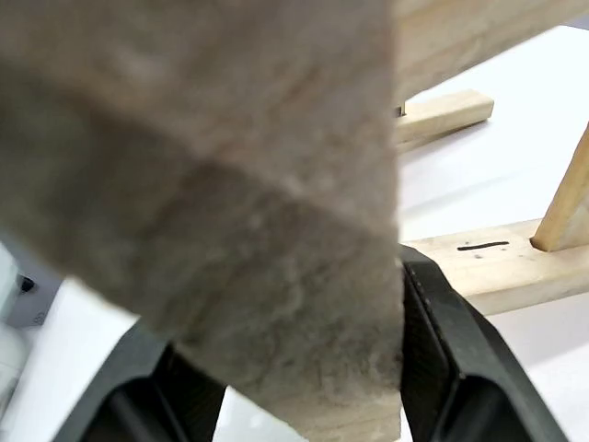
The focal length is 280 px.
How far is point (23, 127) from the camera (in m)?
0.044
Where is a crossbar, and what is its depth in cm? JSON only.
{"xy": [496, 261], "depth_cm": 13.8}
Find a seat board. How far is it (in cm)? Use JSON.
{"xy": [258, 211], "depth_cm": 4.6}
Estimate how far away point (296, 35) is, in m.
0.036
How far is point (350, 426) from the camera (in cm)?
7.7
